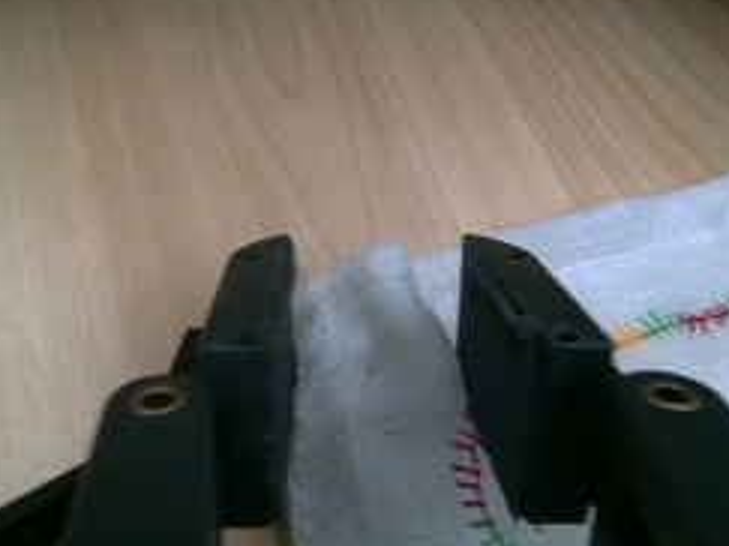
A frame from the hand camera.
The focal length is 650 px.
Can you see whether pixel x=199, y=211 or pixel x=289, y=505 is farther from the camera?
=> pixel x=199, y=211
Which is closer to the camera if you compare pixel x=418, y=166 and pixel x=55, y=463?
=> pixel x=55, y=463
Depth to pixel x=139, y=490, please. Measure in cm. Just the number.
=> 5.2
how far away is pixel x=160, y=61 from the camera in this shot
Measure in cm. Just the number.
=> 13.2
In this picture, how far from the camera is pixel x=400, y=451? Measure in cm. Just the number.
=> 8.8
